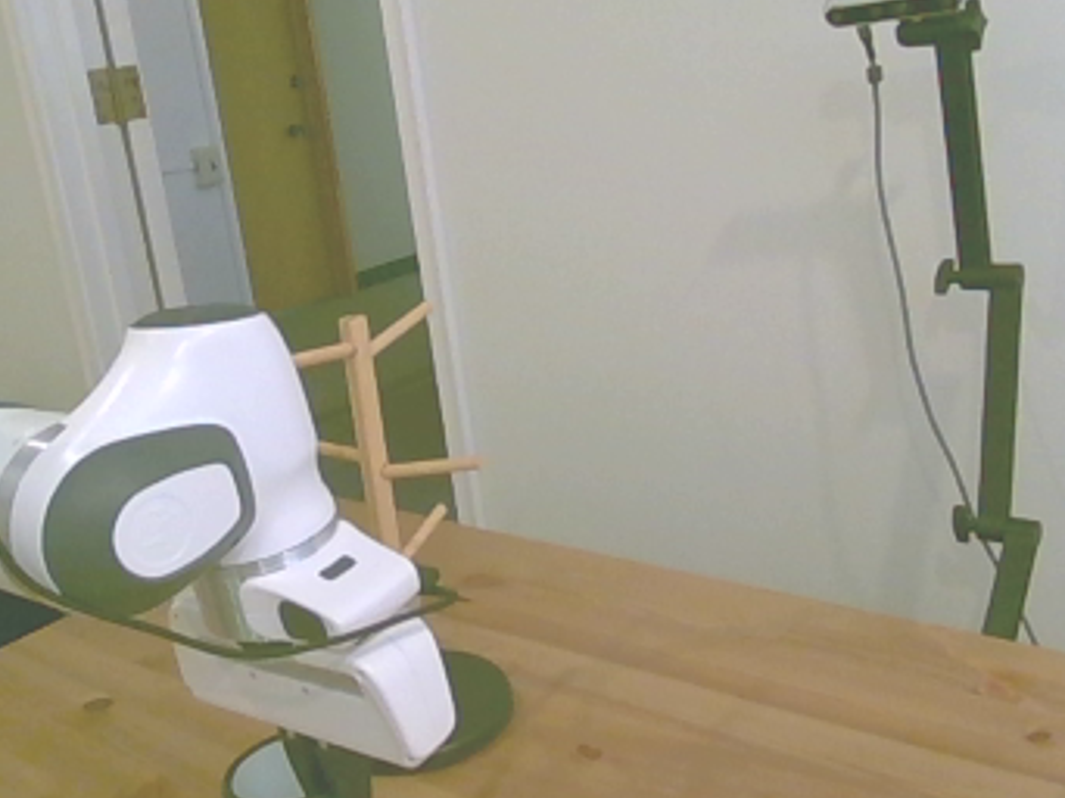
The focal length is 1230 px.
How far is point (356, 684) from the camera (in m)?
0.658
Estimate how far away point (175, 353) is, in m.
0.611
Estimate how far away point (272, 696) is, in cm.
71.0
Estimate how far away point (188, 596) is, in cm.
73.7
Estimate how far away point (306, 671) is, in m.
0.684
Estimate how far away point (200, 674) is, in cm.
75.2
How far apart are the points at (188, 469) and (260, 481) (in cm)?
5.8
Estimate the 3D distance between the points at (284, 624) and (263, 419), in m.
0.109
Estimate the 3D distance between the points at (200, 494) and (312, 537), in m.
0.090
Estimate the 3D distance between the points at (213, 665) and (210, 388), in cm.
21.2
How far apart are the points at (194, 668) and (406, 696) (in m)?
0.181
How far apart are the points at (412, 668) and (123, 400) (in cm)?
20.2
